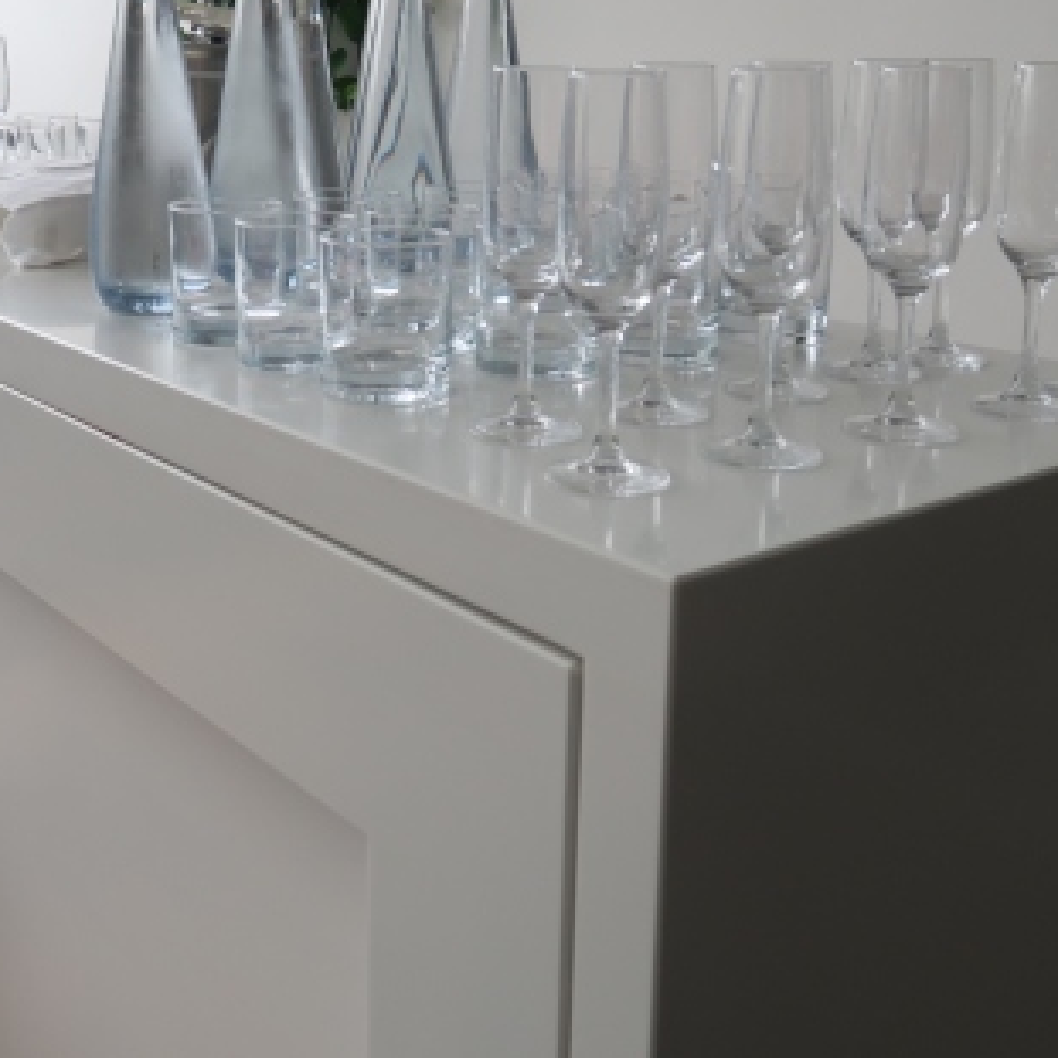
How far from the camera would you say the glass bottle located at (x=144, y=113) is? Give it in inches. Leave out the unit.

59.5

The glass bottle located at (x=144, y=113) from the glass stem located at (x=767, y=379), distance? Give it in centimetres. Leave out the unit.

51.9

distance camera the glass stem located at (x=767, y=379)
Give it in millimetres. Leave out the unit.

1195

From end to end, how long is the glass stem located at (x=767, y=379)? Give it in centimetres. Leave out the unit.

7.3

